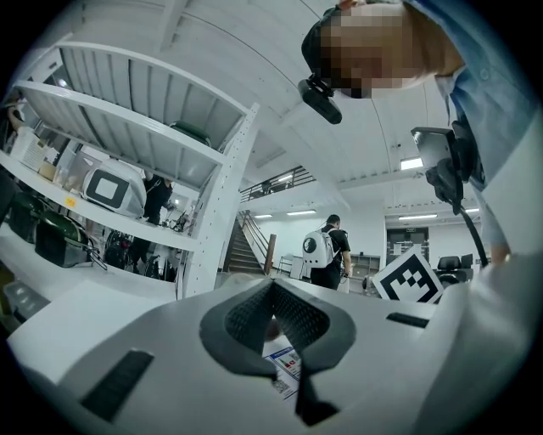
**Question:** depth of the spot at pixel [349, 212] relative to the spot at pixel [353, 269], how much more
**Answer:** approx. 0.62 metres

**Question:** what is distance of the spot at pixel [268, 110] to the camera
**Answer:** approx. 1.47 metres

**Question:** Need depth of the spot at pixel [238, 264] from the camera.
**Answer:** approx. 3.36 metres

